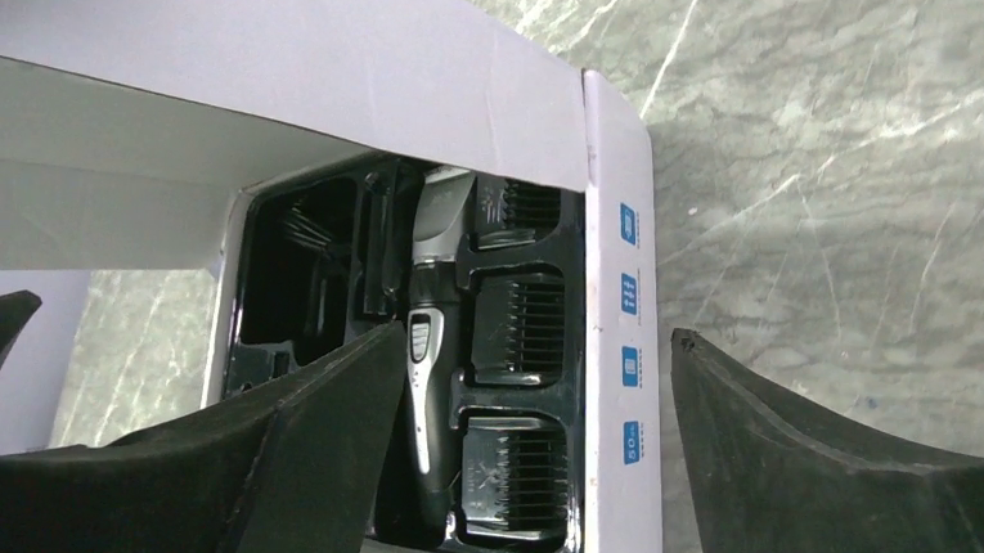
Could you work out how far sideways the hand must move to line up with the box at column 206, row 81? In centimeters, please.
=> Looks like 5.8 cm left.
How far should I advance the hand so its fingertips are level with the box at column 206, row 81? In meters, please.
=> 0.009 m from the fingertips.
